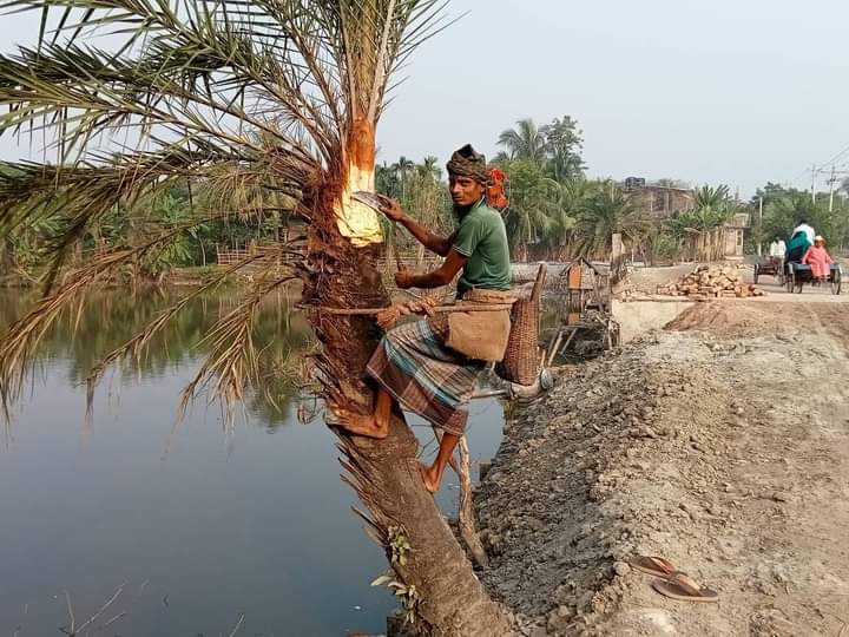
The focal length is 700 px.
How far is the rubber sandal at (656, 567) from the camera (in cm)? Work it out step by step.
Endpoints: (627, 558), (678, 571)
Physical span ≈ 33.9 cm
Span in the image = √((678 - 627)² + (571 - 558)²) = 53 px
Depth = focal length × physical span / span in the image = 700 × 33.9 / 53 = 447.7 cm
